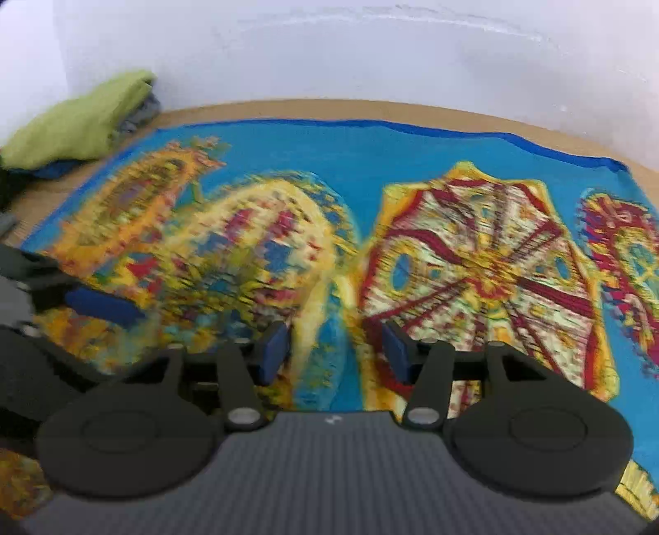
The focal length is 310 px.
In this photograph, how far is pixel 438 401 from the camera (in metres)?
0.07

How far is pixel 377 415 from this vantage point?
2.42 inches

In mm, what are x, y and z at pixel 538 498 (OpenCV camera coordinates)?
(34, 36, 33)

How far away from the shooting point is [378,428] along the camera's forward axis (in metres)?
0.06

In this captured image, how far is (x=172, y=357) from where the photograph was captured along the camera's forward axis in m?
0.08

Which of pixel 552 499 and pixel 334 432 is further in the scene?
pixel 334 432

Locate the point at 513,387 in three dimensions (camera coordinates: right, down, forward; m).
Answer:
(0.045, 0.026, 0.065)

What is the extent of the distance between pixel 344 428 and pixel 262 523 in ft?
0.09

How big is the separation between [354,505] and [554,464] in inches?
1.50

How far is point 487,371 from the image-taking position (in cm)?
8.0

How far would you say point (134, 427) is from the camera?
49 mm

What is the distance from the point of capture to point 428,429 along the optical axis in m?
0.06

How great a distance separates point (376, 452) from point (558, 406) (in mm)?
46

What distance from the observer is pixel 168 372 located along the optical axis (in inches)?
2.92

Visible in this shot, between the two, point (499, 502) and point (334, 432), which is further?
point (334, 432)

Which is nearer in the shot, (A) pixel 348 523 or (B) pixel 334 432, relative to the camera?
(A) pixel 348 523

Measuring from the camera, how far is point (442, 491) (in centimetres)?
3.8

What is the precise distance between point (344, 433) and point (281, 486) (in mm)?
18

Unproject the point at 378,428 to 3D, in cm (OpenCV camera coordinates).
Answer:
(0.9, 2.9, 5.6)

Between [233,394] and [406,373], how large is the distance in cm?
6.0

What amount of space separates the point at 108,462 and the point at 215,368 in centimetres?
4.9
